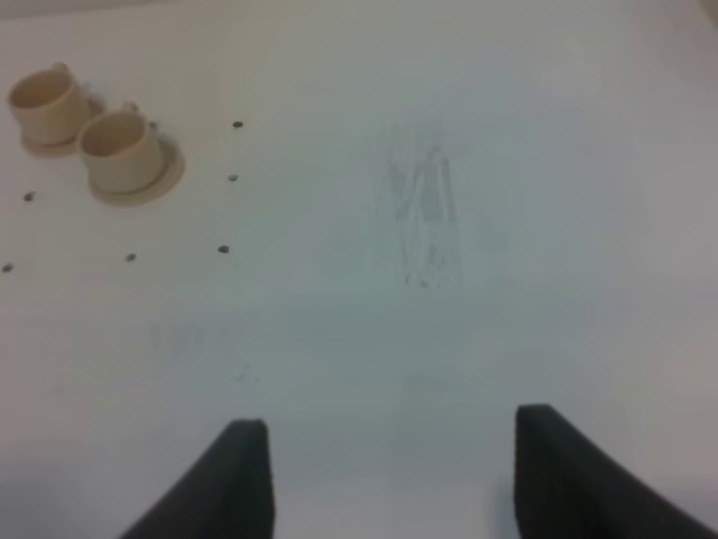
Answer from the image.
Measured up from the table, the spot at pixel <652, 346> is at 0in.
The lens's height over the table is 14in.
